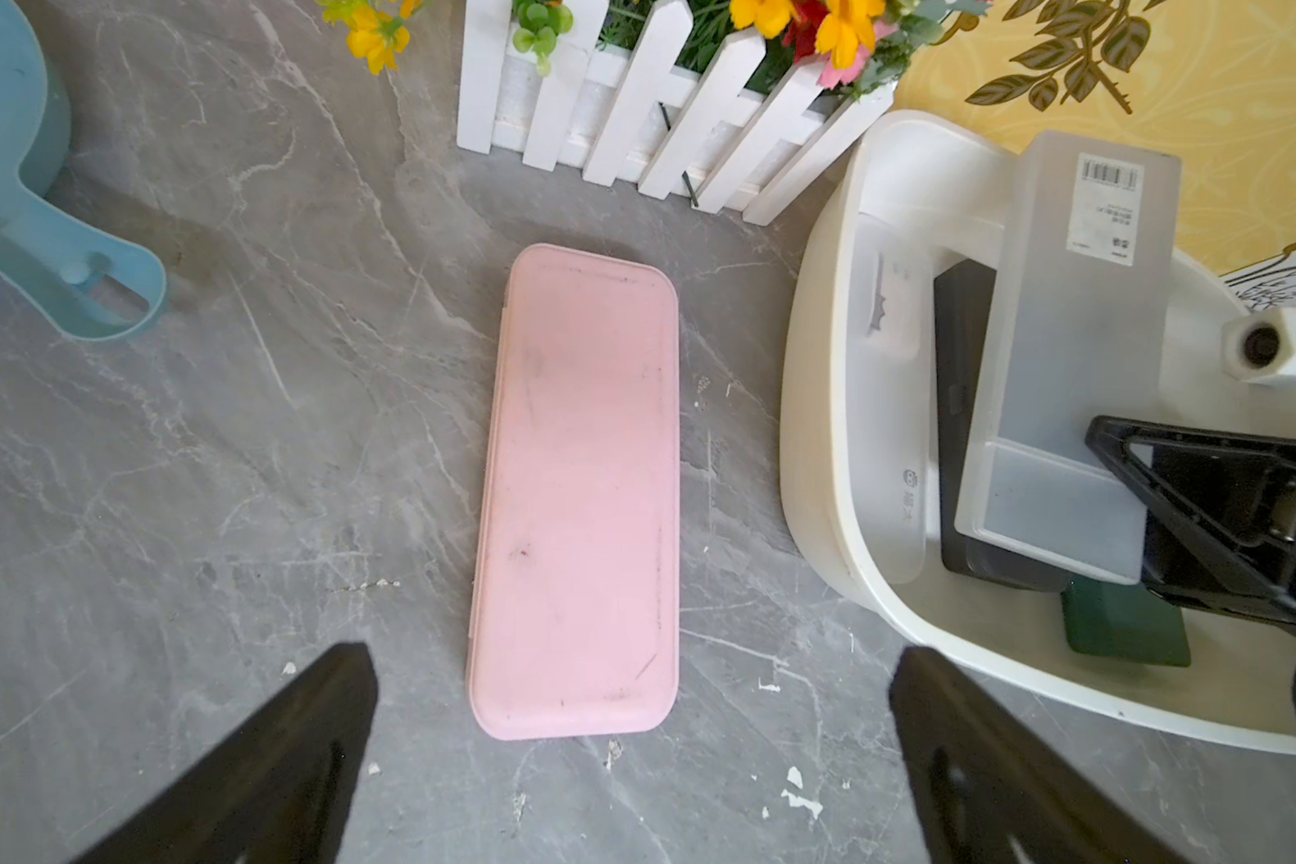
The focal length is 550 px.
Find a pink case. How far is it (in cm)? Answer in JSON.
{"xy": [572, 669], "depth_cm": 22.6}
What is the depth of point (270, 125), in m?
0.28
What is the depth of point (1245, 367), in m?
0.28
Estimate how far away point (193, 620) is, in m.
0.21
